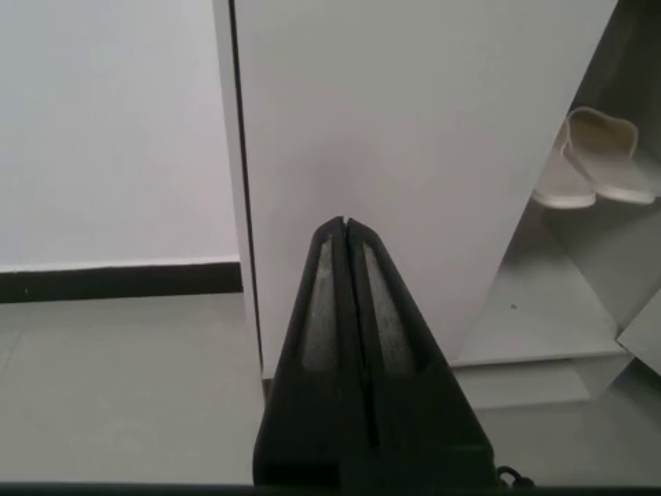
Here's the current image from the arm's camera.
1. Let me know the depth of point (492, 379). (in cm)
66.7
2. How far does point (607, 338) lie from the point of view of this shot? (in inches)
23.1
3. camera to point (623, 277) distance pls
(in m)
0.589
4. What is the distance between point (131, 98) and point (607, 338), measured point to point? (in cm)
66.3
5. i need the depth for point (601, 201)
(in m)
0.622
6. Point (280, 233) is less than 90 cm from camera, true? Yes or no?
Yes
